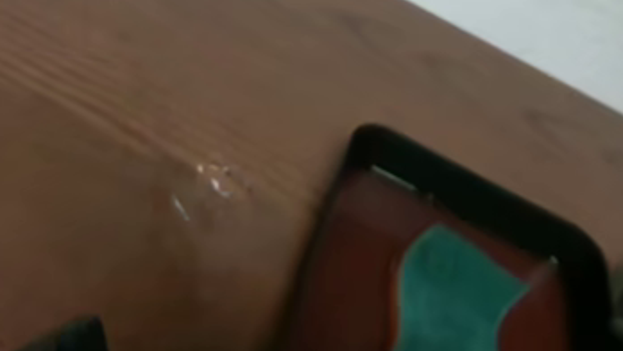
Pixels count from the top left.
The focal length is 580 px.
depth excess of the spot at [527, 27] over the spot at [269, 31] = 119 millimeters
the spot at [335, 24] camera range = 512 millimeters
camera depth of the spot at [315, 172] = 381 millimeters
